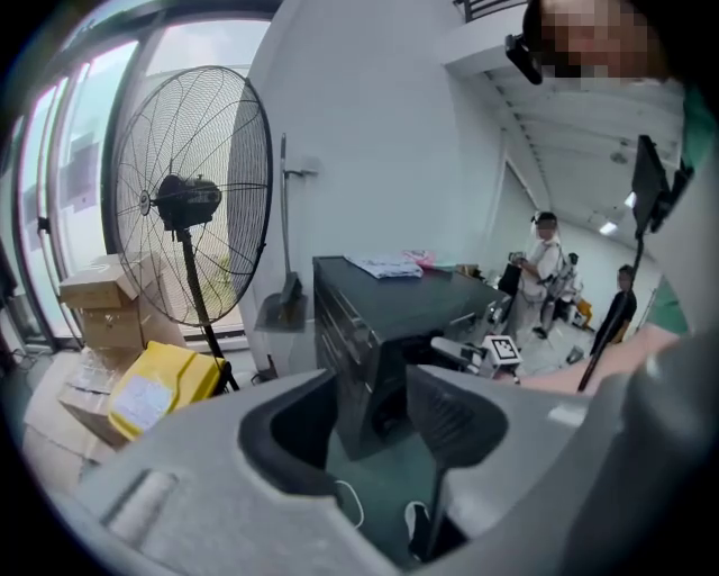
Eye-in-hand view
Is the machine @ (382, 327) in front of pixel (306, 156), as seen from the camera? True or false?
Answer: True.
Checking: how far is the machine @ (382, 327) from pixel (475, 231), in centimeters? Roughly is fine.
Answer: 185 cm.
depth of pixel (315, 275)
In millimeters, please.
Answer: 602 mm.
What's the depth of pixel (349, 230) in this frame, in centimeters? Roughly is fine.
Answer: 93 cm.
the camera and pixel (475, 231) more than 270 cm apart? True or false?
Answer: False.
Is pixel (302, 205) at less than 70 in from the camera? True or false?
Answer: True.
